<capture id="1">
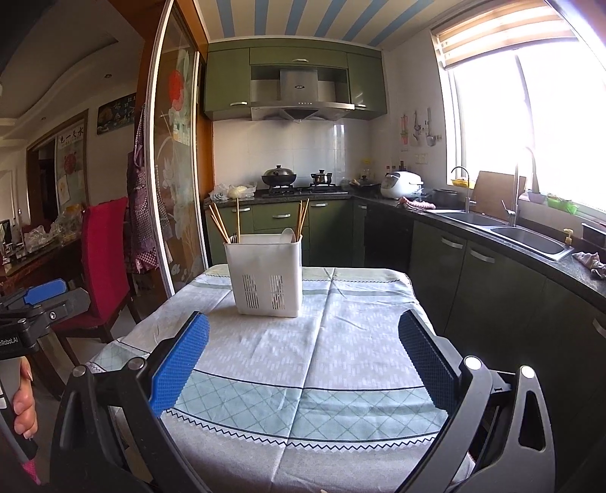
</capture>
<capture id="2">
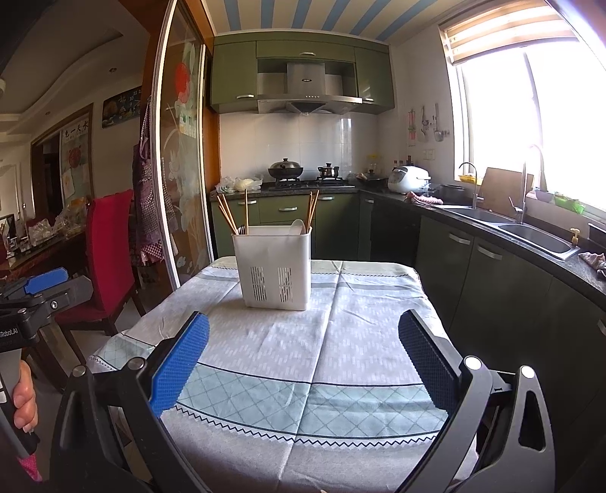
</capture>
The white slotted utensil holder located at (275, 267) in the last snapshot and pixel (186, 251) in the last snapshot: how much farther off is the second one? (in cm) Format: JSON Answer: {"estimate_cm": 87}
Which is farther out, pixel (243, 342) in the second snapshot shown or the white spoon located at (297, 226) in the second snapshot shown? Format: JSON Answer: {"estimate": "white spoon located at (297, 226) in the second snapshot shown"}
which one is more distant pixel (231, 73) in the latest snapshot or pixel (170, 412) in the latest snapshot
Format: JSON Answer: {"estimate": "pixel (231, 73) in the latest snapshot"}
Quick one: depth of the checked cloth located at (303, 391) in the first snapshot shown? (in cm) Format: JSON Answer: {"estimate_cm": 28}
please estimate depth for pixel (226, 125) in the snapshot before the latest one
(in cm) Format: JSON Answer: {"estimate_cm": 208}
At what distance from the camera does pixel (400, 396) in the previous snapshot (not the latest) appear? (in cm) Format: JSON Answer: {"estimate_cm": 25}
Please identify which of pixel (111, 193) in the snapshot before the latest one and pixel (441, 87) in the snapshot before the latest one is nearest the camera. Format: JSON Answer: {"estimate": "pixel (441, 87) in the snapshot before the latest one"}
